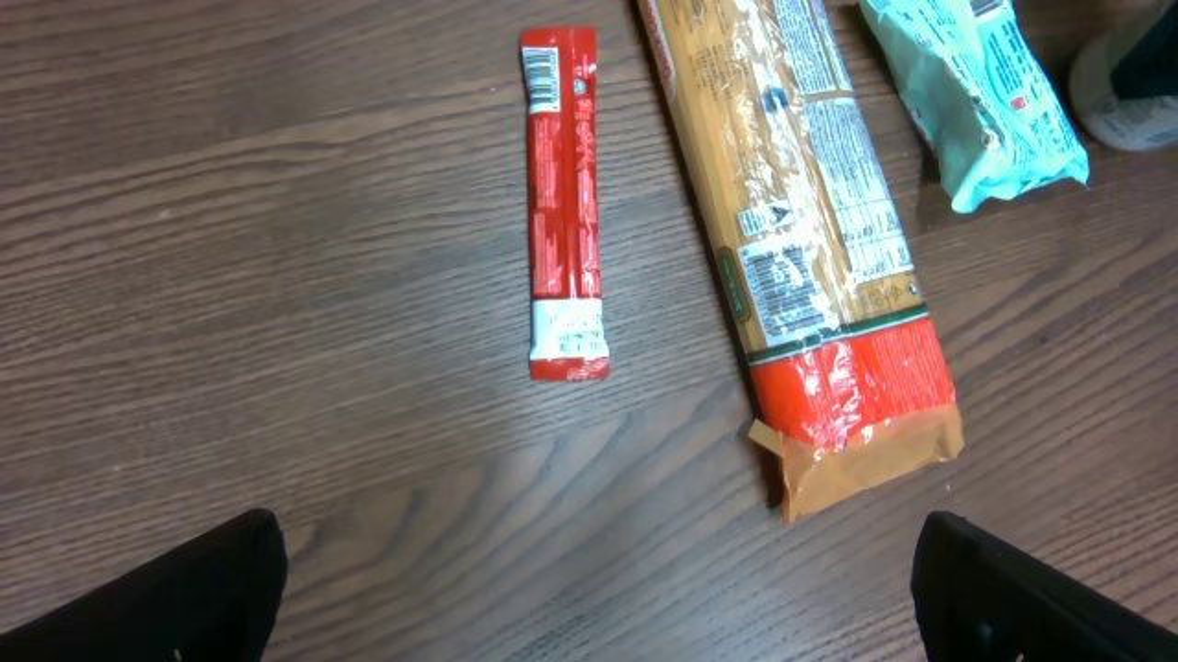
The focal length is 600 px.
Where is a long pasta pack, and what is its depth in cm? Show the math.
Pixel: (853, 383)
Edge pixels: (716, 260), (891, 204)
Size in the image = sqrt((891 - 716)^2 + (260 - 204)^2) = 184 px
Actual size ≈ 7.9 cm
Distance = focal length * actual size / size in the image = 600 * 7.9 / 184 = 25.8 cm
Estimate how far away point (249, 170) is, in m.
0.248
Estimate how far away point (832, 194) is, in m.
0.250
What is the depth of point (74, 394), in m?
0.228
